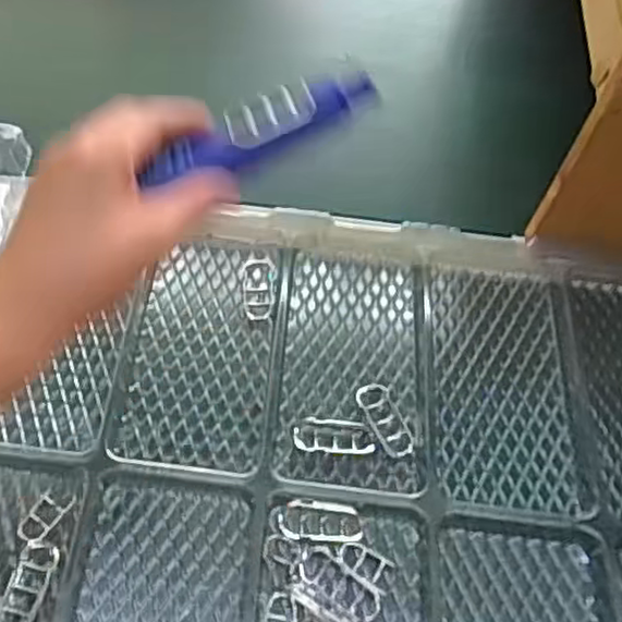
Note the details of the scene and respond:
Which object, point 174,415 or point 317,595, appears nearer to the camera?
point 317,595

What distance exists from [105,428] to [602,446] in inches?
13.13

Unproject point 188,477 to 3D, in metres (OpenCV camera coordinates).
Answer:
(-0.079, 0.106, 0.475)

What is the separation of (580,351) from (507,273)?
80 mm

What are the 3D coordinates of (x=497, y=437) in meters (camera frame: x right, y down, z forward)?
(0.125, 0.084, 0.515)

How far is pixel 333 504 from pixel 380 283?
0.586 feet

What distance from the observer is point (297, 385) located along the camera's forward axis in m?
0.519

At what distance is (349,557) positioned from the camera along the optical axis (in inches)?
18.08

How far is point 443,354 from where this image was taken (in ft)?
1.801

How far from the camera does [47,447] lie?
0.472 m

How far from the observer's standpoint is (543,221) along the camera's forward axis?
57.1cm

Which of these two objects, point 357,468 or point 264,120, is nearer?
point 264,120

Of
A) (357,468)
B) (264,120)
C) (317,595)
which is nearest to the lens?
(264,120)

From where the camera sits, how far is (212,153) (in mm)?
386

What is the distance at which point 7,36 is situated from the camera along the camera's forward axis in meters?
0.919

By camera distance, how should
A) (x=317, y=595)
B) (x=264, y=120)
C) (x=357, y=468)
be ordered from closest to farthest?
(x=264, y=120) < (x=317, y=595) < (x=357, y=468)

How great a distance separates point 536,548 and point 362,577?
11.2 cm

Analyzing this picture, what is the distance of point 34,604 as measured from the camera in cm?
42.4

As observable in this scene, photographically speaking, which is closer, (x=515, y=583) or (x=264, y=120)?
(x=264, y=120)

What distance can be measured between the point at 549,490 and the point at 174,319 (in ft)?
0.912

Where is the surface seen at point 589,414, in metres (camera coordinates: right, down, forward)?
(0.191, 0.070, 0.530)

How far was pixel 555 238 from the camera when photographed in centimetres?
57.7

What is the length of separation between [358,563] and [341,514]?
3.0cm
